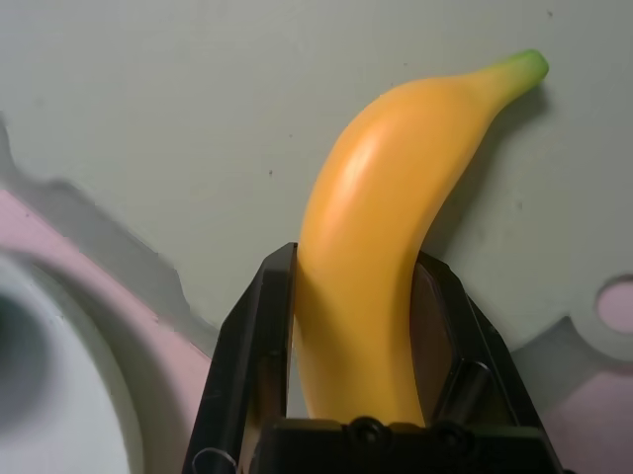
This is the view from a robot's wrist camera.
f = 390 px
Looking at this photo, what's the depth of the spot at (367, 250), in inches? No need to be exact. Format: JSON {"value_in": 4}
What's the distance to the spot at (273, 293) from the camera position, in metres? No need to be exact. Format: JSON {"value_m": 0.09}
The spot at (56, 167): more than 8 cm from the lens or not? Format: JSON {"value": true}
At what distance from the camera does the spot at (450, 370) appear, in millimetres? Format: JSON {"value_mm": 81}
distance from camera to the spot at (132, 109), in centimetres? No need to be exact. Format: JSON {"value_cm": 15}
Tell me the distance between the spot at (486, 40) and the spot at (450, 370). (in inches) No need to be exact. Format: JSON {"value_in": 4}
